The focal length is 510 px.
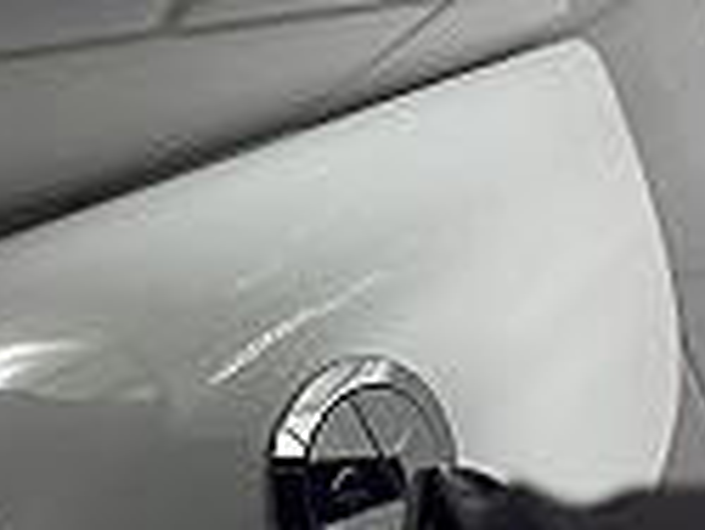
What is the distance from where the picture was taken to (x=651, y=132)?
293 mm

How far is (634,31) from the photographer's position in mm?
279

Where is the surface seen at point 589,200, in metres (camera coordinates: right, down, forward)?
(0.107, -0.029, 0.232)

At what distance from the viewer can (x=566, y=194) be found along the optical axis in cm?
22.2

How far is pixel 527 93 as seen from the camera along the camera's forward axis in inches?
8.76

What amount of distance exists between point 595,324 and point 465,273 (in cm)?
7.2

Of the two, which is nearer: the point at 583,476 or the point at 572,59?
the point at 583,476

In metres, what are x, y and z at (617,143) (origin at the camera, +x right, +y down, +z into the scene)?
(0.132, -0.060, 0.256)

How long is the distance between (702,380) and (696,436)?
0.146 ft

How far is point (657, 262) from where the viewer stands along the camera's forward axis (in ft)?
0.841

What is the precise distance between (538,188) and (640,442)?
0.116 m

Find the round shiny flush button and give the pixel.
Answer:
(358, 442)

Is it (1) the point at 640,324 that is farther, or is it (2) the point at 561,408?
(1) the point at 640,324

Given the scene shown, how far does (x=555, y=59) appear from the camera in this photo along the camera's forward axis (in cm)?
24.3

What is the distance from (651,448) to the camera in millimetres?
218

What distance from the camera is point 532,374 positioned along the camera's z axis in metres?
0.185

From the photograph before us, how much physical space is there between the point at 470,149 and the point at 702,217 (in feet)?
0.593

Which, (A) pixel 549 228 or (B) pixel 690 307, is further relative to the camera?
(B) pixel 690 307
